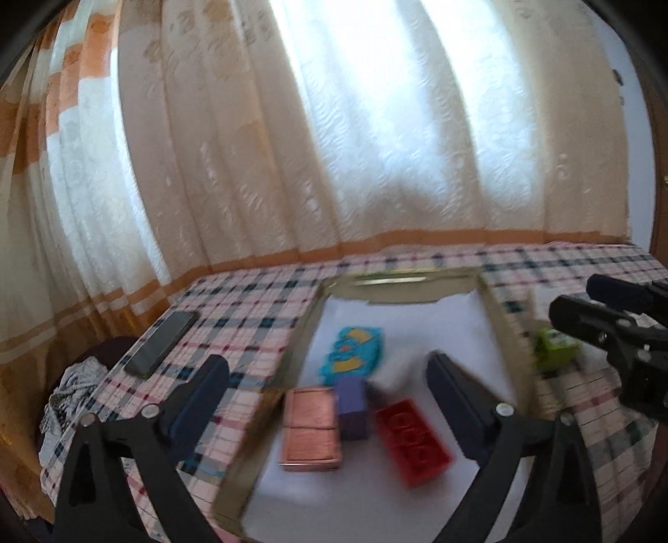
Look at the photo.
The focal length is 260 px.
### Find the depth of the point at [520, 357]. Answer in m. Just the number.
0.155

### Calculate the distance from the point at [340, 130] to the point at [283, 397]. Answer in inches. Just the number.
15.0

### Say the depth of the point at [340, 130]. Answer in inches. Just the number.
13.9

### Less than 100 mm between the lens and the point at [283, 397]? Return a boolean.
False

